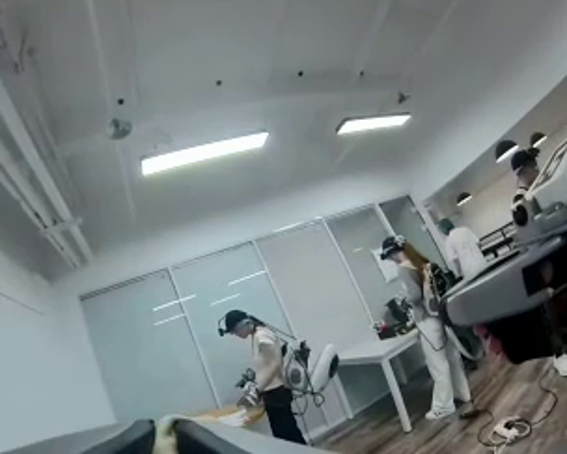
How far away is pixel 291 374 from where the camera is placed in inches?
82.90

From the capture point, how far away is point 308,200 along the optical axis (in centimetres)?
424.7

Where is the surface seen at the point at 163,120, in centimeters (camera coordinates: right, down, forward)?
(-112.3, -112.8, 267.9)

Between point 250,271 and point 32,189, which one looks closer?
point 32,189

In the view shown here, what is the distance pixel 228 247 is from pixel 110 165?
1.697 m

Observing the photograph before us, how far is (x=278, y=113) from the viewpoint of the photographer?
3.583 metres

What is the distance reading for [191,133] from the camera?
3.063 metres

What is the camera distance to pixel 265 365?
209.2 cm

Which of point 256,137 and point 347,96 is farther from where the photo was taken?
point 347,96

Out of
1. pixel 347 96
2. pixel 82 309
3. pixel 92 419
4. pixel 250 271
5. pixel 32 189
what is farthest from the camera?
pixel 347 96

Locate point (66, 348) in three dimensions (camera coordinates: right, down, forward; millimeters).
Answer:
(-2080, 1181, 2027)

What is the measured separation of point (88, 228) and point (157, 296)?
1215 millimetres

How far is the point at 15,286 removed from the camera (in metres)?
1.456

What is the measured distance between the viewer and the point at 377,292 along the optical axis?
158.20 inches

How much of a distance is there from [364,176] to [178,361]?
402.1 centimetres

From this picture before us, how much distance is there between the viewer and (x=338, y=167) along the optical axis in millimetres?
4823

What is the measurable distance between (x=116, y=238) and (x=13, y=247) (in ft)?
4.190

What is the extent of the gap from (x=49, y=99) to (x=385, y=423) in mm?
4499

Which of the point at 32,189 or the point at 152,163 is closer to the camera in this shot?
the point at 32,189

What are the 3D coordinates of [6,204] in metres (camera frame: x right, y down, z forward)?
(-2.456, -0.359, 1.785)

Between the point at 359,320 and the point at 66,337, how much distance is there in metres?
3.536

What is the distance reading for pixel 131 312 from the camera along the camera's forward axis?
8.479 ft

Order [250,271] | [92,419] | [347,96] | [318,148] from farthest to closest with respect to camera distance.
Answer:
[318,148]
[347,96]
[250,271]
[92,419]
